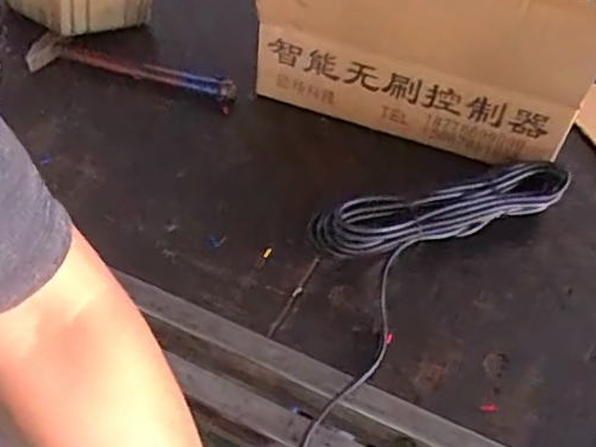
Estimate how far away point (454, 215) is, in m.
0.794
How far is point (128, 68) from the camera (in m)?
1.013
